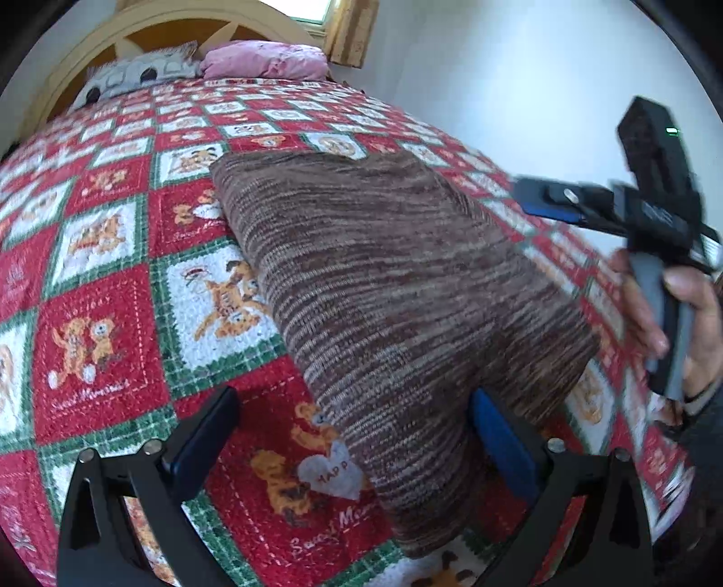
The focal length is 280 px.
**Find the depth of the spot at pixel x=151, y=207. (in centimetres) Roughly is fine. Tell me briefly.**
The spot at pixel x=151, y=207 is at a depth of 17 centimetres.

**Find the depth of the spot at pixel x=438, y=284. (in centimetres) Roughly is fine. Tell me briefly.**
The spot at pixel x=438, y=284 is at a depth of 13 centimetres.

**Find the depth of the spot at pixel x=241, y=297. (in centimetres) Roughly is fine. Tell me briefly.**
The spot at pixel x=241, y=297 is at a depth of 14 centimetres.

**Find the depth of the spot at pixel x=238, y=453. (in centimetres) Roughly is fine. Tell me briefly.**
The spot at pixel x=238, y=453 is at a depth of 9 centimetres.

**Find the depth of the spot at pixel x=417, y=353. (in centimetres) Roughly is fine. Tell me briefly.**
The spot at pixel x=417, y=353 is at a depth of 10 centimetres.

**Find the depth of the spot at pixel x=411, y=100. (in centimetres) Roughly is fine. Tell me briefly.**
The spot at pixel x=411, y=100 is at a depth of 160 centimetres.

